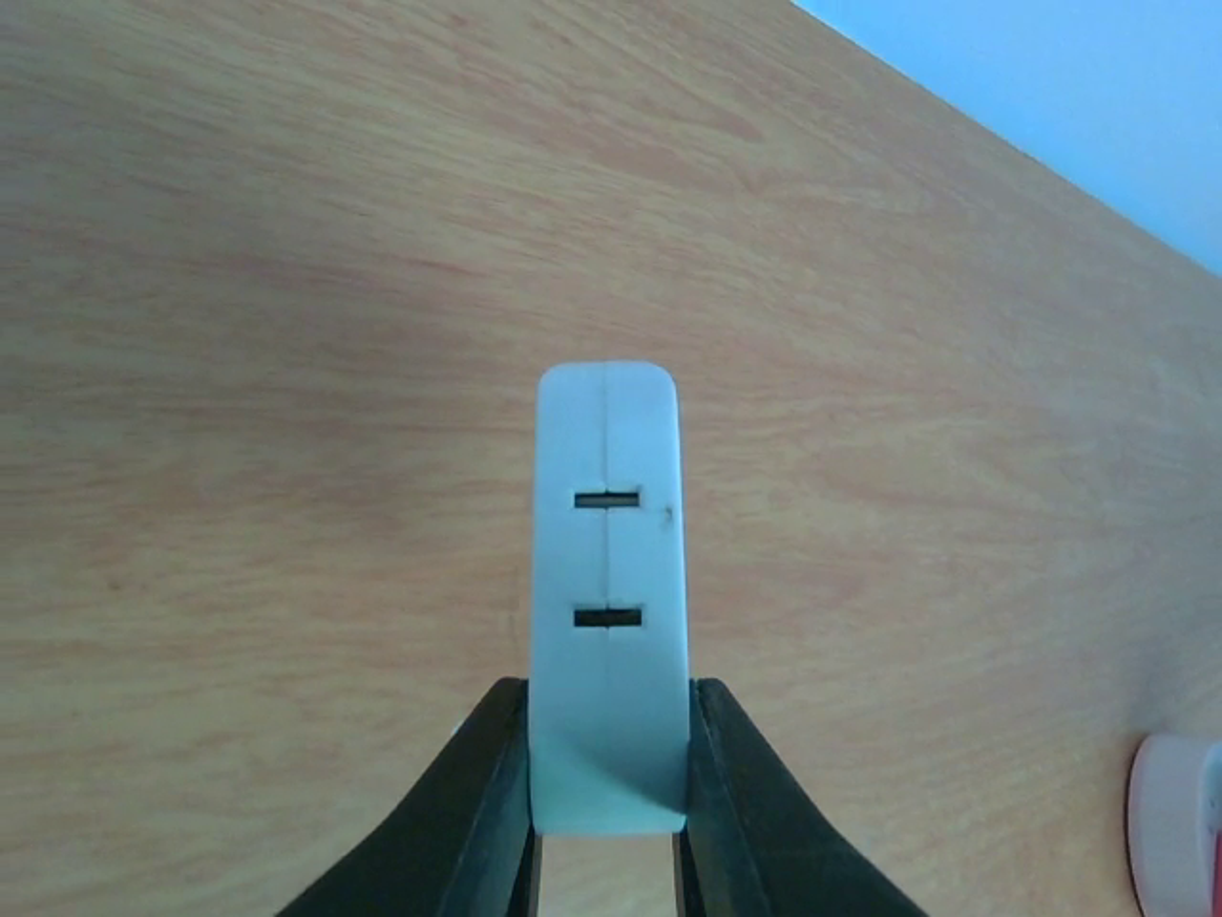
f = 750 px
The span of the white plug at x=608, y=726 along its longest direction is 51mm.
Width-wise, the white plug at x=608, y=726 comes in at 16mm.
